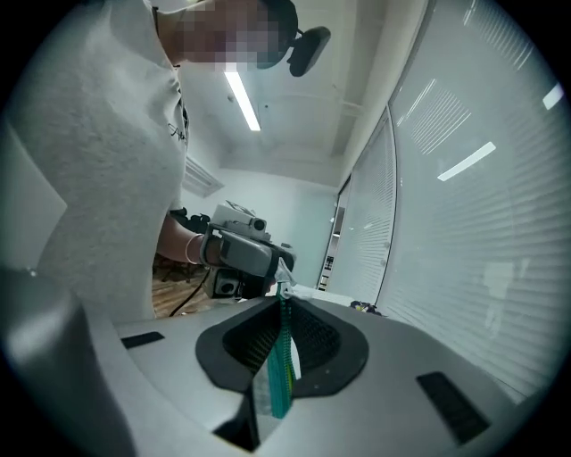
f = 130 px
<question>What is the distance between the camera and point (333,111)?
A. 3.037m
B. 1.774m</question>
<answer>B. 1.774m</answer>
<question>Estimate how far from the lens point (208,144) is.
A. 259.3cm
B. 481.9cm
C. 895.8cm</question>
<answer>A. 259.3cm</answer>
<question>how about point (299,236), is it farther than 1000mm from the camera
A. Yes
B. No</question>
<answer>A. Yes</answer>
